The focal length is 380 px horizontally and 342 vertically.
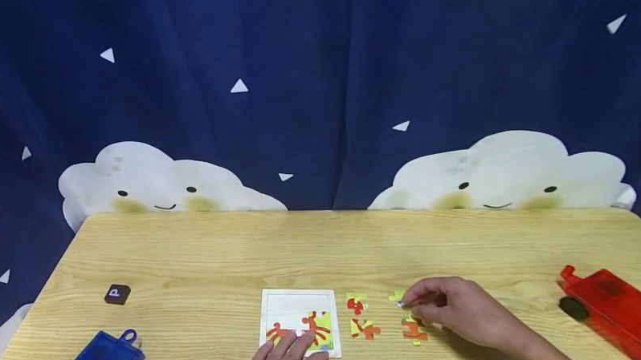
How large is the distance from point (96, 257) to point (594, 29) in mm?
793

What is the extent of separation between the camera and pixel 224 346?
515 mm

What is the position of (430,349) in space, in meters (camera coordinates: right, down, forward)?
(0.137, 0.244, 0.538)

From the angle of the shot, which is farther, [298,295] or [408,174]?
[408,174]

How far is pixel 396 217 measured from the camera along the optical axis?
0.734m

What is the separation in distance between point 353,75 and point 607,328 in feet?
1.573

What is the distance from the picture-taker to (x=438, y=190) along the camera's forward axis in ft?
2.354

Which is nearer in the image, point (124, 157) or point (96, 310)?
point (96, 310)

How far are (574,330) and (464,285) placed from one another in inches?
6.98

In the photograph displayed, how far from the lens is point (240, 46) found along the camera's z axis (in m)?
0.464

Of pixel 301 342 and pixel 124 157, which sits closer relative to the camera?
pixel 301 342

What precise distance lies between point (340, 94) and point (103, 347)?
48.7 centimetres

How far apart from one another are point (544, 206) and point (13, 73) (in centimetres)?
87.8

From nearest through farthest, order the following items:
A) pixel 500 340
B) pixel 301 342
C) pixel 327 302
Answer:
pixel 500 340 → pixel 301 342 → pixel 327 302

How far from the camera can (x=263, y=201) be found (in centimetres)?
71.2

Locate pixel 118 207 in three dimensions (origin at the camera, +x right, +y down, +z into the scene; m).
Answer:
(-0.394, 0.062, 0.697)

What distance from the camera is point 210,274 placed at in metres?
0.609

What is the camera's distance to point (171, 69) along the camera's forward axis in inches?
18.83

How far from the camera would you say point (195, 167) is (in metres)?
0.633

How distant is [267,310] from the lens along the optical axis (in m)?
0.562

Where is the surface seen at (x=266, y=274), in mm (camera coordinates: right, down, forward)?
(-87, 169, 616)

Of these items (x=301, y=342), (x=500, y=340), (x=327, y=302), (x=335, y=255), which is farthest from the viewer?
(x=335, y=255)

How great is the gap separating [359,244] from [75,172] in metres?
0.518
